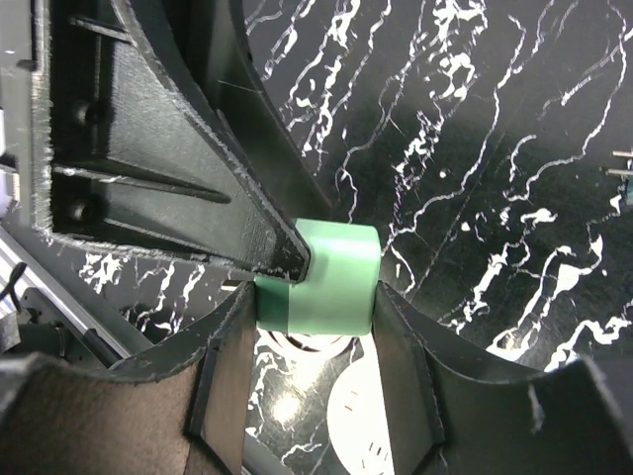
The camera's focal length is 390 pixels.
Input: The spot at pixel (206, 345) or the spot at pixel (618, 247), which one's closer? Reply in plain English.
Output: Closer: the spot at pixel (206, 345)
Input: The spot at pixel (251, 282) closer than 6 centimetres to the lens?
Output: No
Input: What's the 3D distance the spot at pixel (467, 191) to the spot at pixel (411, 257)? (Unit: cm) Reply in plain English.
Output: It comes to 7.0 centimetres.
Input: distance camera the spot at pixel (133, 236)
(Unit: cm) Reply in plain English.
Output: Its depth is about 12.6 centimetres.
